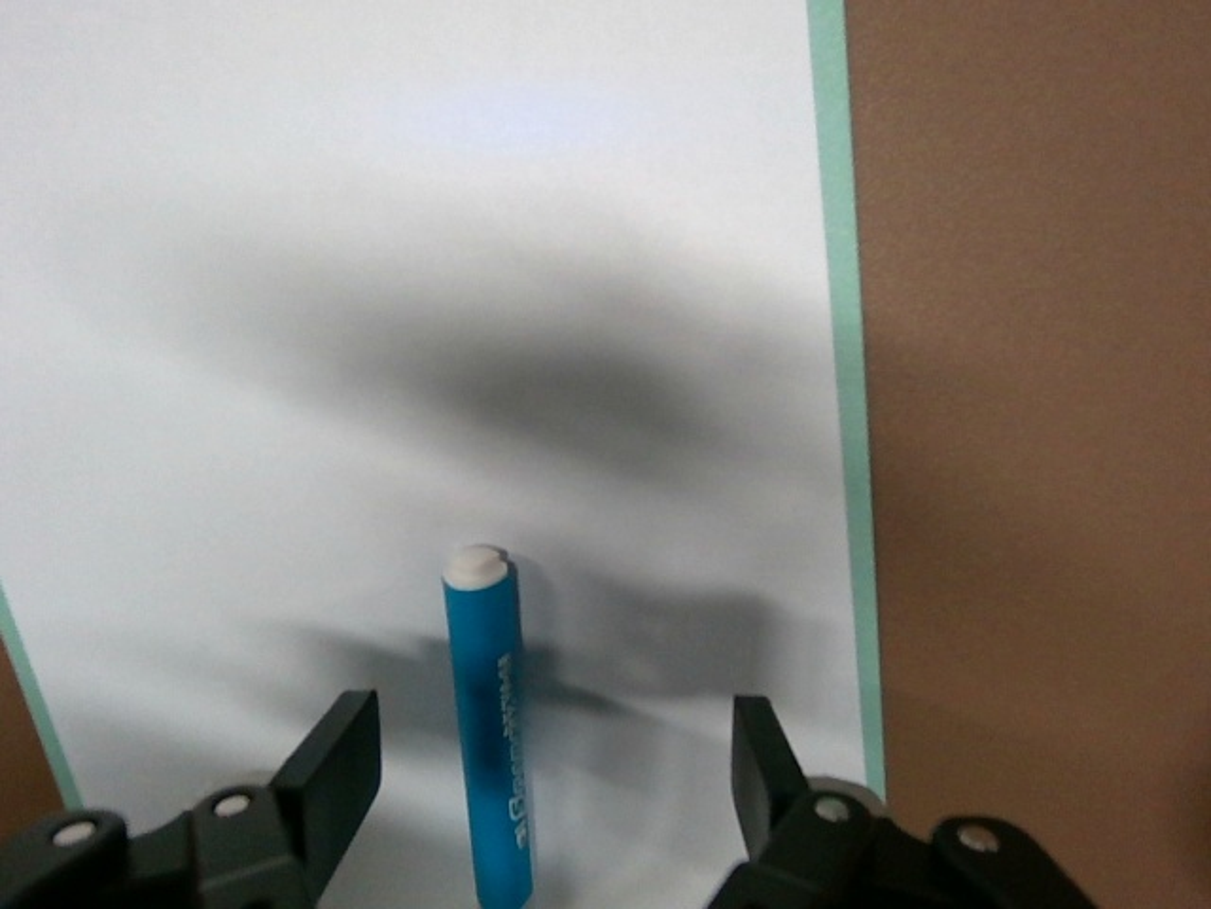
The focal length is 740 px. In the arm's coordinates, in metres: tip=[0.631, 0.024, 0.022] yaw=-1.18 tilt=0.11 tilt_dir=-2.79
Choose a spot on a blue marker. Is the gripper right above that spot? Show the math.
Blue marker: pixel (491, 739)
Going straight down, the gripper lands at: (567, 668)
Error right in the image: about -0.019 m
Error up in the image: about -0.012 m
Image right, in the arm's axes = (cos(yaw), sin(yaw)) = (cos(-1.18), sin(-1.18)) = (0.381, -0.925)
Image up, in the arm's axes = (-sin(yaw), cos(yaw)) = (0.925, 0.381)
Move = error right * image right + error up * image up = -0.019 * (0.381, -0.925) + (-0.012) * (0.925, 0.381) = (-0.018, 0.013) m
Target = tip + move = (0.631, 0.024) + (-0.018, 0.013) = (0.613, 0.037) m
Distance to move = sqrt((-0.018)^2 + 0.013^2) = 0.022 m
Lined up (within 0.02 m)? 0.022 >= 0.02, so no
